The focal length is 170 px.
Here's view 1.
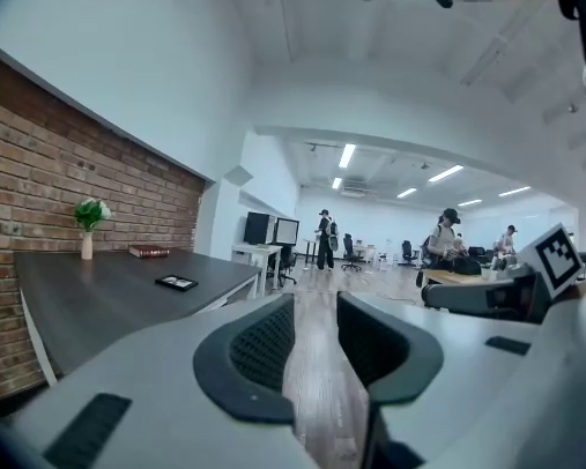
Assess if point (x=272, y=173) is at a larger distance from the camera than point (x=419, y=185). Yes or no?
No
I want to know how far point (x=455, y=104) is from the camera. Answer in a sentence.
From the viewpoint of this photo, point (x=455, y=104) is 129 cm away.
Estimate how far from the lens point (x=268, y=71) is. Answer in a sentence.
Measured from the camera, point (x=268, y=71) is 166 cm away.
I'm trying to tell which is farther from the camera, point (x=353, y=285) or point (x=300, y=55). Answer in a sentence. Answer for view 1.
Of point (x=353, y=285) and point (x=300, y=55), the one farther from the camera is point (x=353, y=285).
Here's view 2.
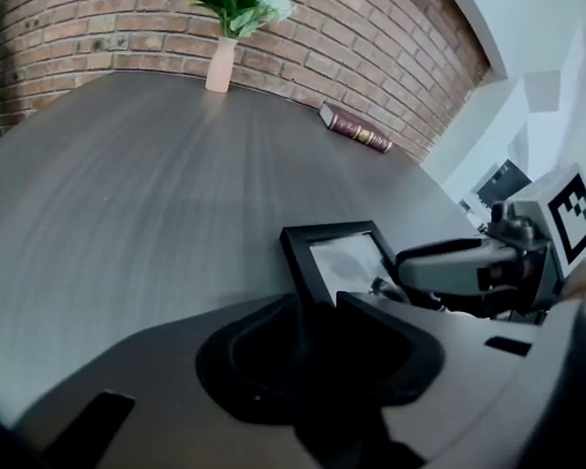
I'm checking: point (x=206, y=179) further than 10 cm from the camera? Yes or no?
Yes
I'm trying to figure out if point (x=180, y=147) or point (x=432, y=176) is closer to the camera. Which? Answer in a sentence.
Depth-wise, of point (x=180, y=147) and point (x=432, y=176), the nearer is point (x=180, y=147).
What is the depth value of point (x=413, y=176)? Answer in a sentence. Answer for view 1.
The depth of point (x=413, y=176) is 390 cm.
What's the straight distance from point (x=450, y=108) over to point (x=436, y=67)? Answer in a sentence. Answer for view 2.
Between point (x=450, y=108) and point (x=436, y=67), the distance is 27 cm.
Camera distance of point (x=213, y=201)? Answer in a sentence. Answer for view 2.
The z-distance from the camera to point (x=213, y=201) is 15 cm.
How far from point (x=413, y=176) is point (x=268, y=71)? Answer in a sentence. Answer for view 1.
The straight-line distance between point (x=268, y=71) and point (x=413, y=176) is 430 cm.
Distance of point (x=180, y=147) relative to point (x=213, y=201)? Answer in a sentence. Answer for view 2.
The Euclidean distance from point (x=213, y=201) to point (x=180, y=147) measures 10 cm.
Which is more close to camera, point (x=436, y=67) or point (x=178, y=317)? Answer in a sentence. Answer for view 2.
Of point (x=436, y=67) and point (x=178, y=317), the camera is closer to point (x=178, y=317).
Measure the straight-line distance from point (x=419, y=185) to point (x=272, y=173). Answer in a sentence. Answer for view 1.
The distance from point (x=419, y=185) to point (x=272, y=173) is 428 cm.
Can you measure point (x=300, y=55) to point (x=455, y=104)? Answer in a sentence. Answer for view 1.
The distance from point (x=300, y=55) to point (x=455, y=104) is 219 cm.
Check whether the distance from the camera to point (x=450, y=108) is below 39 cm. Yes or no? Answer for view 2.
No
